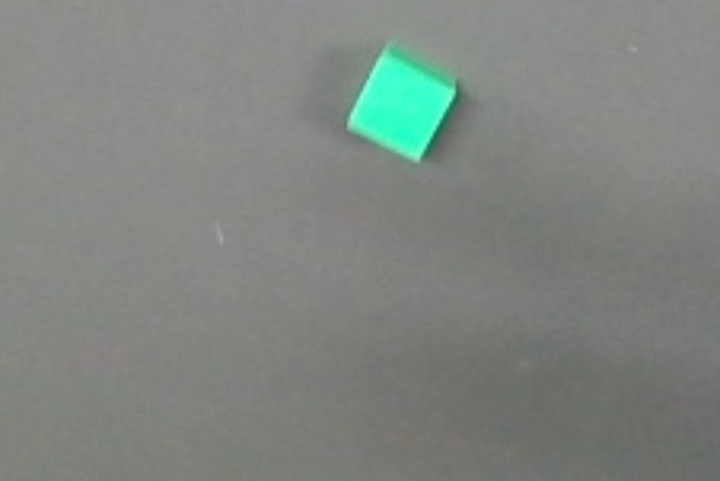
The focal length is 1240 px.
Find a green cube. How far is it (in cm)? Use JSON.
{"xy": [403, 103], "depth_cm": 56.7}
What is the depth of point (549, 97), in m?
0.58
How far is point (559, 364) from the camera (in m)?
0.60
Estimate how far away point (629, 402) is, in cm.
60.7
